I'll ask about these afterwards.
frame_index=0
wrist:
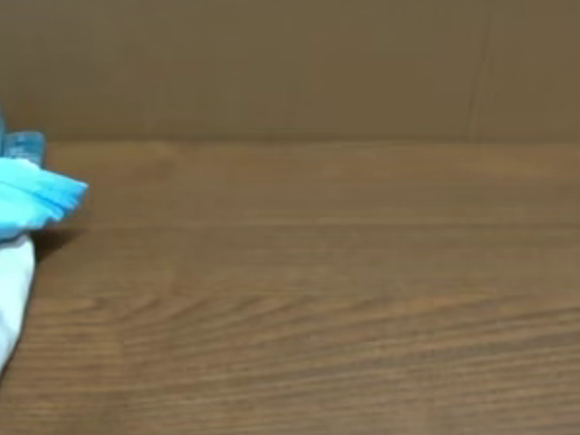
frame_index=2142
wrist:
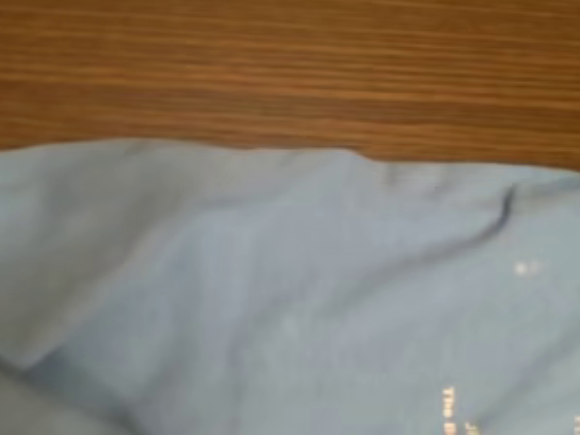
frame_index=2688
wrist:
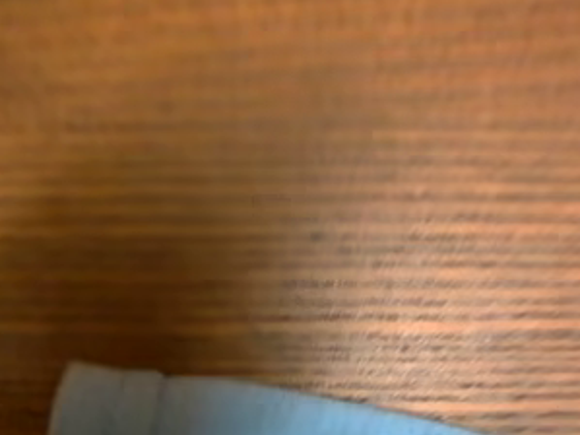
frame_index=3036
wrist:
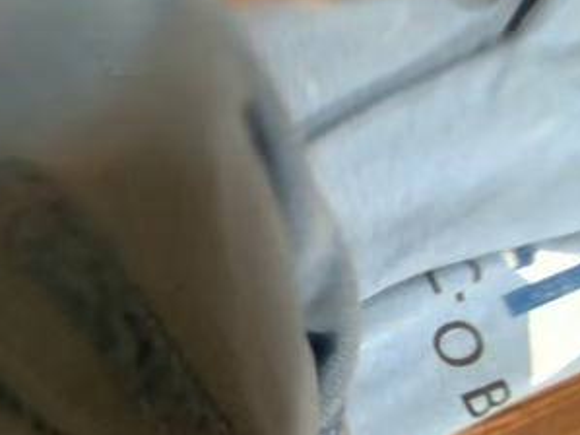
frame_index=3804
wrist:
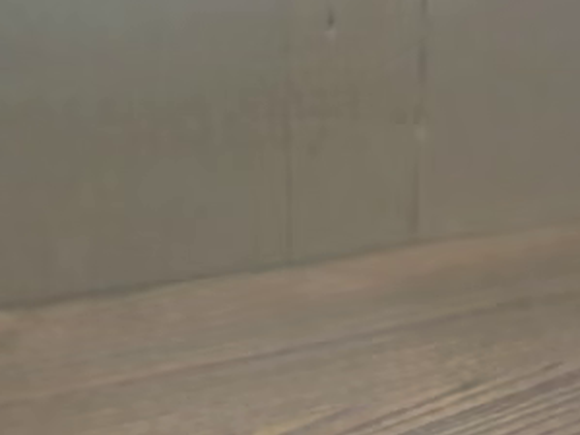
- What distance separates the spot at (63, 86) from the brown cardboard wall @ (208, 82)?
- 129 millimetres
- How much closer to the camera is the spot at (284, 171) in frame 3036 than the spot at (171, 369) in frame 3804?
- 323 millimetres
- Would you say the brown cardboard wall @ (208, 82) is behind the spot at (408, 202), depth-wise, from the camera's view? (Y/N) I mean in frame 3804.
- N
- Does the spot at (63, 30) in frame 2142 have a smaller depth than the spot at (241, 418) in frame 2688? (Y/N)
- N
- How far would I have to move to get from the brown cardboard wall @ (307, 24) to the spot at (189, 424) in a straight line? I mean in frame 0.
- 384 millimetres
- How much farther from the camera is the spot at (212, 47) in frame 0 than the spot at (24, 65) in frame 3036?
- 416 millimetres
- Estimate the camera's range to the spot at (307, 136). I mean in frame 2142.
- 260 millimetres
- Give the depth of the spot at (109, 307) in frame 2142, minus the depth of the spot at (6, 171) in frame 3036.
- 76 millimetres
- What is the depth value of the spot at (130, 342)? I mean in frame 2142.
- 224 millimetres
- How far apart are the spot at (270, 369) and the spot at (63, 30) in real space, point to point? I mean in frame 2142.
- 152 millimetres
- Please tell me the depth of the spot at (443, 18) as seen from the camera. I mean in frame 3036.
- 171 millimetres
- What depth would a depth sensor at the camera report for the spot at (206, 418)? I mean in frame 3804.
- 424 millimetres
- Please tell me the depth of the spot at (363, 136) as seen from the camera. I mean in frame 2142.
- 267 millimetres
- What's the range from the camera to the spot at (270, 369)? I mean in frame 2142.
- 236 millimetres
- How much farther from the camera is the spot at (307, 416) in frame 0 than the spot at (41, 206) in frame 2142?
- 84 millimetres
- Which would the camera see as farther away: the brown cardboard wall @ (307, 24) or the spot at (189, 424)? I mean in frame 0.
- the brown cardboard wall @ (307, 24)
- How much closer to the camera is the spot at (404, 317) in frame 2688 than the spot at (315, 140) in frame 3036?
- 53 millimetres
